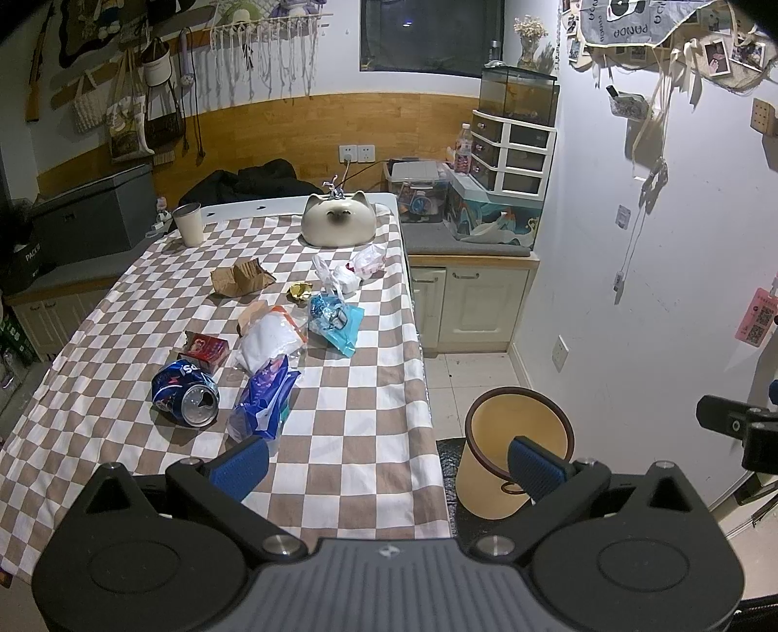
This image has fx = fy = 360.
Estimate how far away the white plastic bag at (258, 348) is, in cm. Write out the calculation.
Real size ≈ 10.3 cm
Endpoints: (239, 364), (294, 322)
Size in pixels = √((294 - 239)² + (364 - 322)²) = 69 px
Depth = focal length × real size / size in pixels = 360 × 10.3 / 69 = 53.7 cm
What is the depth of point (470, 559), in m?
0.058
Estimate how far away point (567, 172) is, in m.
0.999
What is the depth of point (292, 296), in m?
0.625
